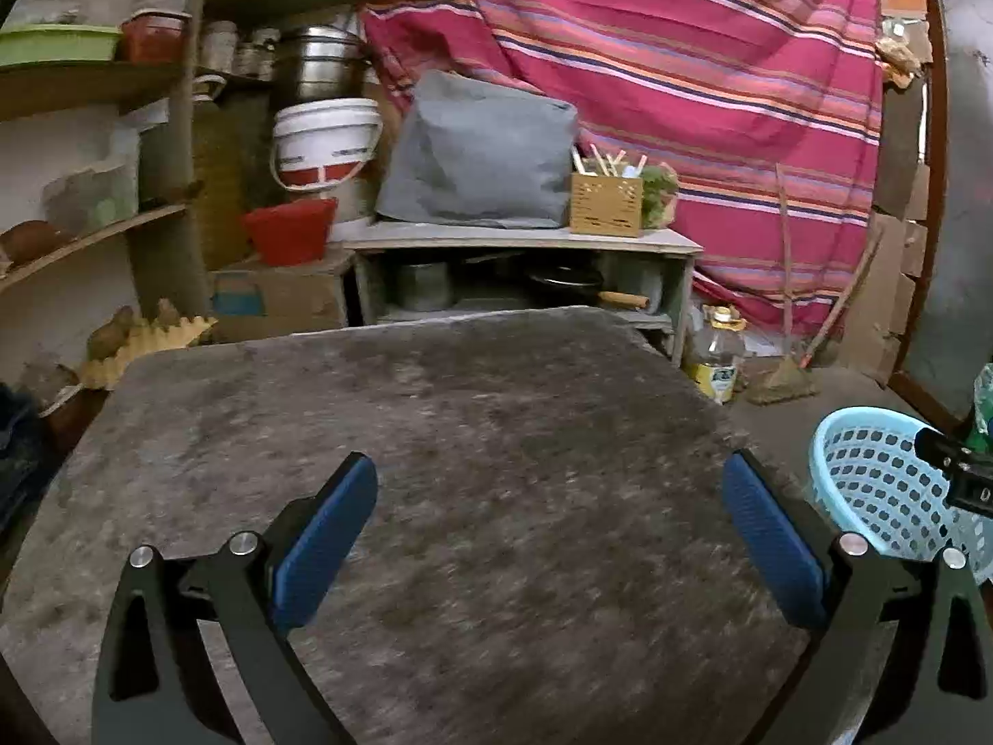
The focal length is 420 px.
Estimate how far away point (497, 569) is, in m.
0.225
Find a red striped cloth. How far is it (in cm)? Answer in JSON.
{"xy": [708, 39], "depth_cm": 97.4}
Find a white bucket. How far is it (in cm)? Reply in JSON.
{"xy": [324, 141], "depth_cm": 83.8}
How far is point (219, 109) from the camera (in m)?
0.666
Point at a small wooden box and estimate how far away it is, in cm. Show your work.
Position in the image: (605, 206)
Endpoints: (571, 203), (641, 207)
Span in the image = √((641 - 571)² + (207 - 203)²) = 70 px
Real span ≈ 14.9 cm
Distance = focal length × real span / span in the image = 420 × 14.9 / 70 = 89.4 cm
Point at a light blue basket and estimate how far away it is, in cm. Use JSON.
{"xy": [871, 484], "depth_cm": 37.2}
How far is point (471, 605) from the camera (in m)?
0.201
